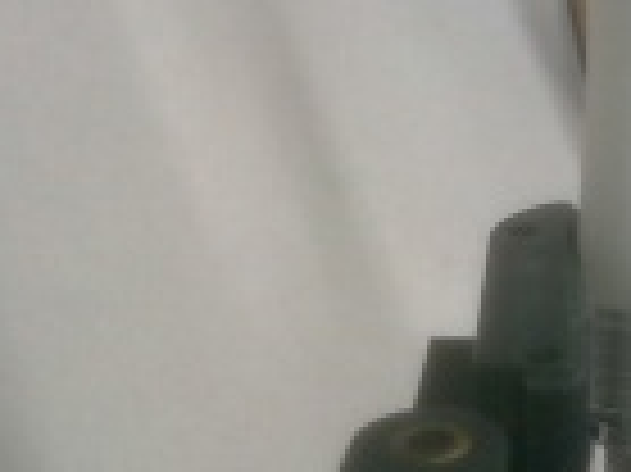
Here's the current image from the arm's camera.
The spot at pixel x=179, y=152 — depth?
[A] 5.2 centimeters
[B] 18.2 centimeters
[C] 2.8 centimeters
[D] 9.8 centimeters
[B]
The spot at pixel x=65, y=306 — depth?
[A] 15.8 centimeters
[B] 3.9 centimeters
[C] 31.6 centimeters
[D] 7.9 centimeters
[A]
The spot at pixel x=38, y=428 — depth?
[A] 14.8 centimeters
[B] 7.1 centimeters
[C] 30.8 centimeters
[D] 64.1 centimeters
[A]
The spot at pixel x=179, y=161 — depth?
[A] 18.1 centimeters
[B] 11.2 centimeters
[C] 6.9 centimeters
[A]
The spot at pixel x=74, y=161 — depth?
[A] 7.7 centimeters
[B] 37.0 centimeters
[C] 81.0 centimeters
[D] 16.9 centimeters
[D]
